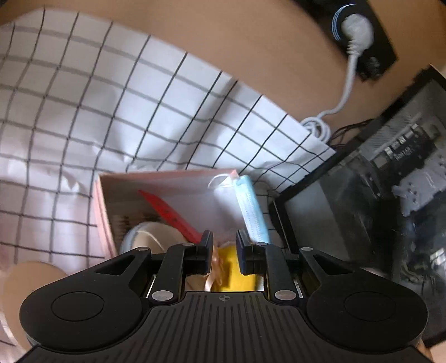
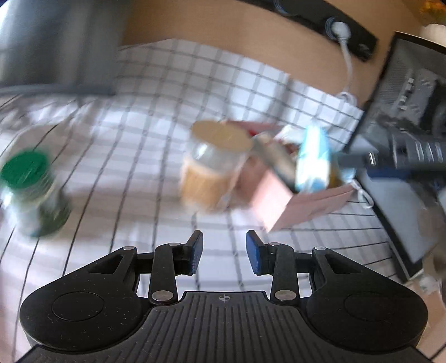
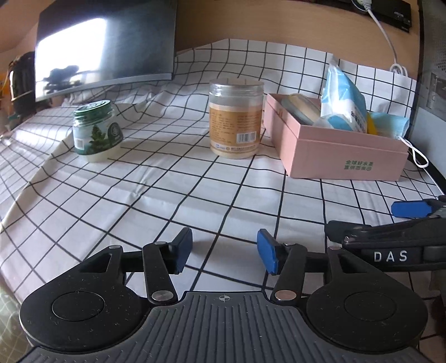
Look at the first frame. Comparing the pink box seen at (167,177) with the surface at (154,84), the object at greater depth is the pink box seen at (167,177).
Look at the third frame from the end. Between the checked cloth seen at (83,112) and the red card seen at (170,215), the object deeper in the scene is the red card.
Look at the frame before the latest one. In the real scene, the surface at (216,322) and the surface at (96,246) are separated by 19.9 centimetres, point to point.
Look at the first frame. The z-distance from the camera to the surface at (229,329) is 4.6 centimetres.
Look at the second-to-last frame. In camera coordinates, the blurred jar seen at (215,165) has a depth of 21.8 centimetres.
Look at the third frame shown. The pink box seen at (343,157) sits 22.7 centimetres from the camera.
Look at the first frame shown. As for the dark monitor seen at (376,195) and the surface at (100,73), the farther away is the dark monitor seen at (376,195).
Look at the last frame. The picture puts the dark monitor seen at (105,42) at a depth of 38.5 centimetres.
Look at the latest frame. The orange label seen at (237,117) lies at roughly 26.5 centimetres from the camera.
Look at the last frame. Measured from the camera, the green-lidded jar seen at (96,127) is 26.9 centimetres away.
